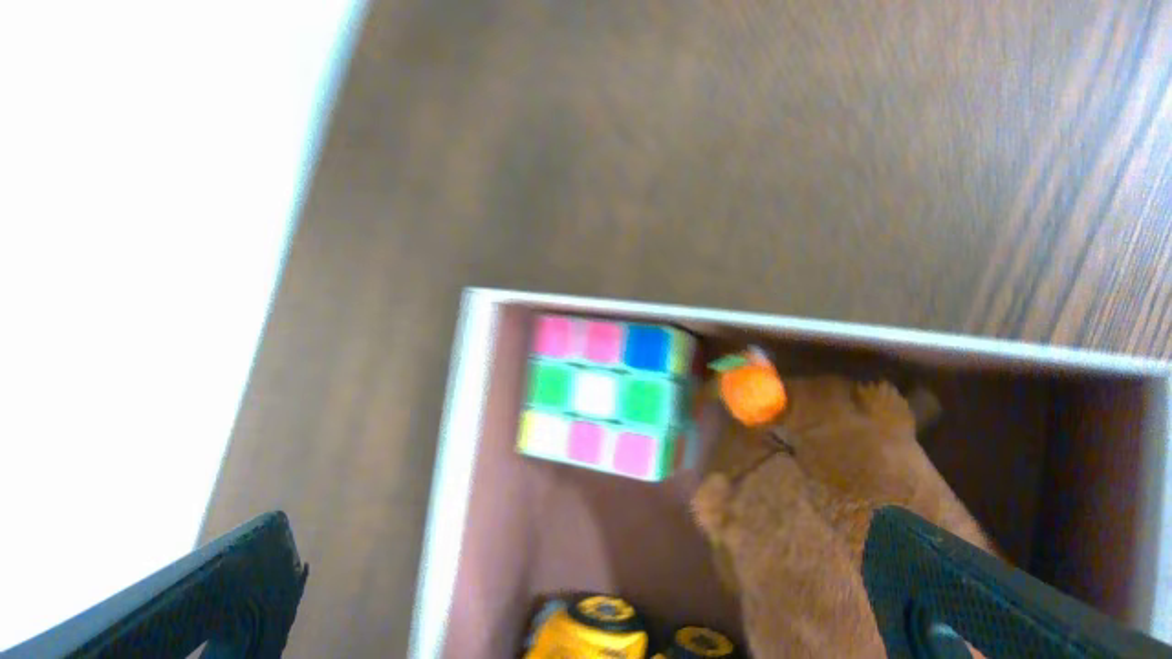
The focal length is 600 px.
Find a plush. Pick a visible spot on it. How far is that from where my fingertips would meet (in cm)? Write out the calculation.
Where the fingertips would meet: pixel (582, 541), depth ≈ 9.5 cm
Plush: pixel (803, 473), depth ≈ 16.7 cm
Forward = object depth - fingertip depth = 16.7 - 9.5 = 7.2 cm
Right of the fingertips ≈ 6.1 cm
Down from the fingertips ≈ 0.6 cm
Distance = √(forward² + right² + down²) = √(7.2² + 6.1² + 0.6²) = 9.5 cm
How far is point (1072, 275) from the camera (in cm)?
21.1
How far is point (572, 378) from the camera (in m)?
0.225
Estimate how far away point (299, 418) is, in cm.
37.1
